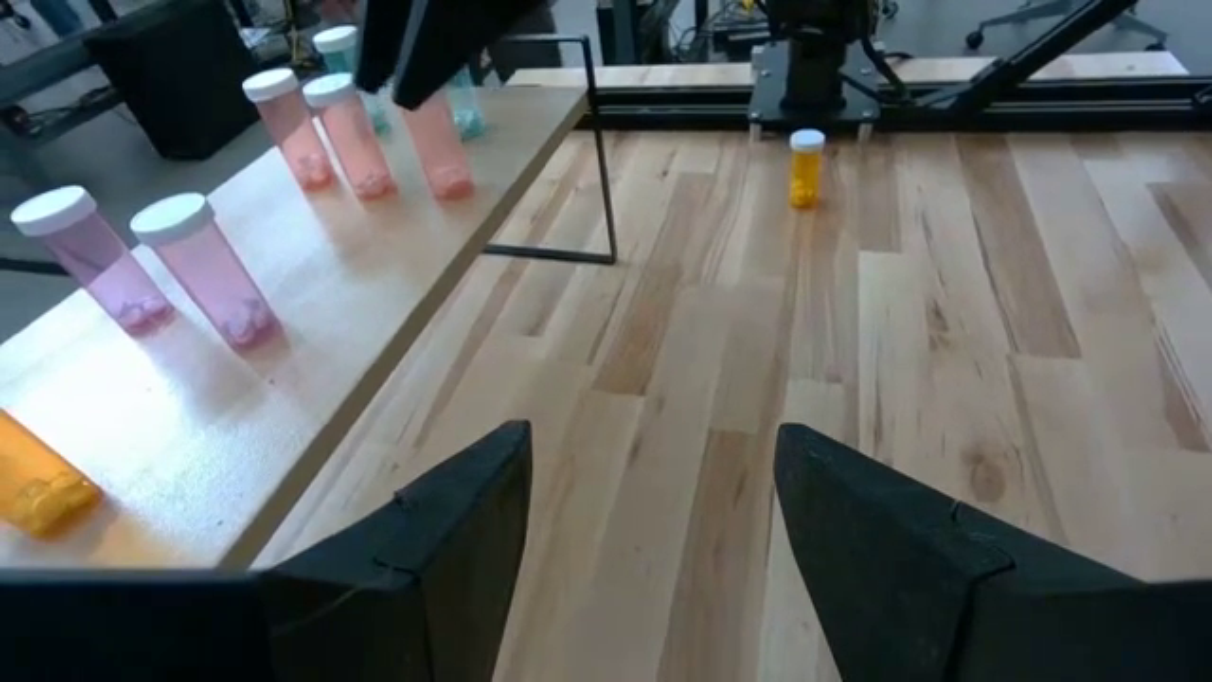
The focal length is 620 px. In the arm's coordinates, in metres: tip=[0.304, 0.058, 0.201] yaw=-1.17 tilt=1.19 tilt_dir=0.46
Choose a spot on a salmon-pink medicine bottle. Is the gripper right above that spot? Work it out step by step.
Salmon-pink medicine bottle: at (430, 124)
Spot straight below the gripper: below the picture
Gap right in the picture ≈ -0.106 m
Gap up in the picture ≈ 0.233 m
Picture right, in the arm's axes = (cos(yaw), sin(yaw)) = (cos(-1.17), sin(-1.17)) = (0.390, -0.921)
Picture up, in the arm's axes = (-sin(yaw), cos(yaw)) = (0.921, 0.390)
Move = gap right × picture right + gap up × picture up = -0.106 × (0.390, -0.921) + 0.233 × (0.921, 0.390) = (0.173, 0.188) m
New position = tip + move = (0.304, 0.058) + (0.173, 0.188) = (0.477, 0.246) m
Distance to move = √(0.173² + 0.188²) = 0.255 m
Lined up (within 0.02 m)? 0.255 ≥ 0.02, so no
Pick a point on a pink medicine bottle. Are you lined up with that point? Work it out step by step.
Pink medicine bottle: at (271, 88)
Spot straight below the gripper: below the picture
Gap right in the picture ≈ -0.193 m
Gap up in the picture ≈ 0.261 m
Picture right, in the arm's axes = (cos(yaw), sin(yaw)) = (cos(-1.17), sin(-1.17)) = (0.390, -0.921)
Picture up, in the arm's axes = (-sin(yaw), cos(yaw)) = (0.921, 0.390)
Move = gap right × picture right + gap up × picture up = -0.193 × (0.390, -0.921) + 0.261 × (0.921, 0.390) = (0.165, 0.280) m
New position = tip + move = (0.304, 0.058) + (0.165, 0.280) = (0.469, 0.338) m
Distance to move = √(0.165² + 0.280²) = 0.325 m
Lined up (within 0.02 m)? 0.325 ≥ 0.02, so no
